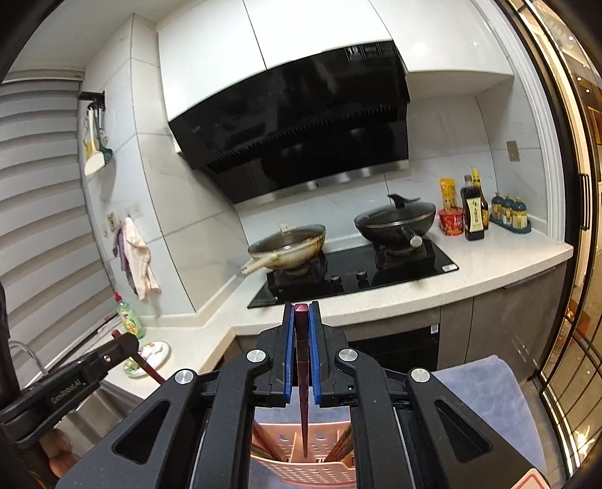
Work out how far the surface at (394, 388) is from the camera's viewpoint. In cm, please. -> 6.7 centimetres.
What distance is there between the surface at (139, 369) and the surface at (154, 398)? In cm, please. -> 77.4 centimetres.
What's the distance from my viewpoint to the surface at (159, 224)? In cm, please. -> 68.7 centimetres.
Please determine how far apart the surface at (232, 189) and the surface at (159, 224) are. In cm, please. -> 47.3 centimetres.
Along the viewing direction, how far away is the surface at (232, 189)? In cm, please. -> 108.2 centimetres.
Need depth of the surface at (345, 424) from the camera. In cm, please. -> 24.6 centimetres.
